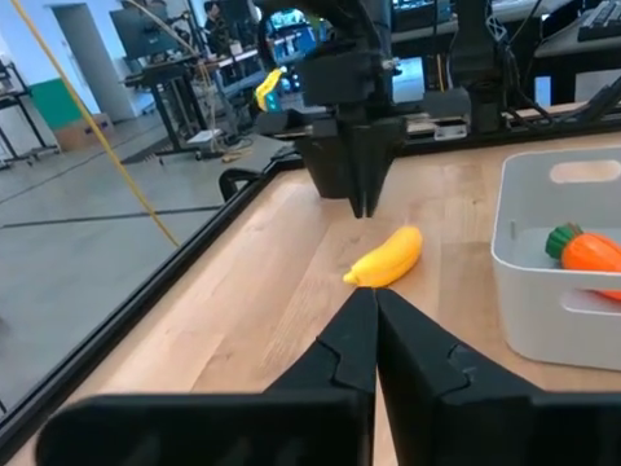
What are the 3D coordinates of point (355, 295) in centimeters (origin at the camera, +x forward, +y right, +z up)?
(10.0, 1.1, -1.5)

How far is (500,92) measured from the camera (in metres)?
0.601

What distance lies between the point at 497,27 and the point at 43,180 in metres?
5.646

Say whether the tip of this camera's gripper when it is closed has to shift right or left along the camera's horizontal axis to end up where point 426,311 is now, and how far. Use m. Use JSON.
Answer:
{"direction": "right", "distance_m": 0.079}

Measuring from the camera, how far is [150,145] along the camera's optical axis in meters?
4.789

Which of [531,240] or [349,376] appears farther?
[531,240]

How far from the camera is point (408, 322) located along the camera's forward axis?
3.23 inches

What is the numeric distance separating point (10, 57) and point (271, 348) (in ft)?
21.266

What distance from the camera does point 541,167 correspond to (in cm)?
37.5

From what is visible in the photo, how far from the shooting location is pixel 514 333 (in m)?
0.271

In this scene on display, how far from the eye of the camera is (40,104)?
5.628m

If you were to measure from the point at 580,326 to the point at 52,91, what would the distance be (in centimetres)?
667.2

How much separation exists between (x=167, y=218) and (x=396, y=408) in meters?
3.111

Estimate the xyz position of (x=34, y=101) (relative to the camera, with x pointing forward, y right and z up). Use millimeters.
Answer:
(5548, -3495, 1668)

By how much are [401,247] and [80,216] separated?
3778 millimetres

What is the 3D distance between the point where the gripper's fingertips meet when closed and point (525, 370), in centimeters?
21.5

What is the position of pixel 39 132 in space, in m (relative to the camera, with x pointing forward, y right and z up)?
(5.737, -3.550, 1.318)

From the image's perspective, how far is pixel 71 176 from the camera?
4.981 meters

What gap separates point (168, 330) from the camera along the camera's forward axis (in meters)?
0.417

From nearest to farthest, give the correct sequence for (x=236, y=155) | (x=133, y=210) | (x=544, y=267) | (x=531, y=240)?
(x=544, y=267), (x=531, y=240), (x=133, y=210), (x=236, y=155)

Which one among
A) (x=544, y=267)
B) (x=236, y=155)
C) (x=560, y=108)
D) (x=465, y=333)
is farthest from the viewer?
(x=236, y=155)

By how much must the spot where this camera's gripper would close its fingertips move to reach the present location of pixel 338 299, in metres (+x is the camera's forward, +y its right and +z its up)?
(0.281, 0.009, -0.042)

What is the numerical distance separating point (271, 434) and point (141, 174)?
4.578 metres

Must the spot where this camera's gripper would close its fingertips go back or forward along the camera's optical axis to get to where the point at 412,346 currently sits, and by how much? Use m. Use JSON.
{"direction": "back", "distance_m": 0.036}

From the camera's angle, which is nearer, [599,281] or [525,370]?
[599,281]

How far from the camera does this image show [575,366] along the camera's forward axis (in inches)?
10.22

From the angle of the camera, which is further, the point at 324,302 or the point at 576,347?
the point at 324,302
